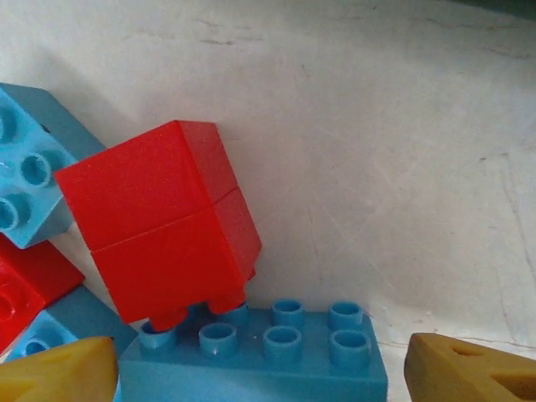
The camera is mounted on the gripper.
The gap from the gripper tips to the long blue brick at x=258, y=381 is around 8 millimetres.
